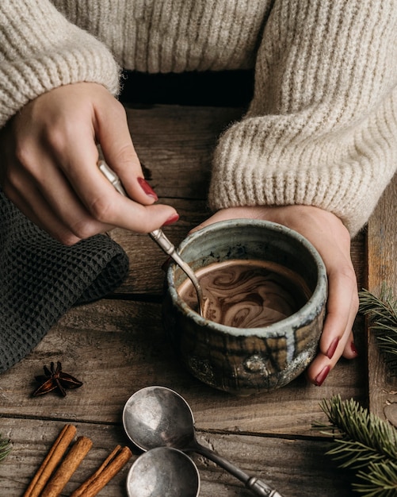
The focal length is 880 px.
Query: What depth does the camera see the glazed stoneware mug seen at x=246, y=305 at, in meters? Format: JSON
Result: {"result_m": 0.588}
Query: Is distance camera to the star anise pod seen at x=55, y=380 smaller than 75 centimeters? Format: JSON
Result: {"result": true}
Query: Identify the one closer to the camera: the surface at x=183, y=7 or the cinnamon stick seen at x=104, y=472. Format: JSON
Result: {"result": "cinnamon stick seen at x=104, y=472"}
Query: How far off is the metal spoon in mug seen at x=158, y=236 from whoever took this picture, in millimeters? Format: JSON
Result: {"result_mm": 563}
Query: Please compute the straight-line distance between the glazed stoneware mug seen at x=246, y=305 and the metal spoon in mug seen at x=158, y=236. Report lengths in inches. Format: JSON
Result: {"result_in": 3.1}
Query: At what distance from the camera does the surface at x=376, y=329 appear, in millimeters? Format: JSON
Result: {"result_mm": 605}
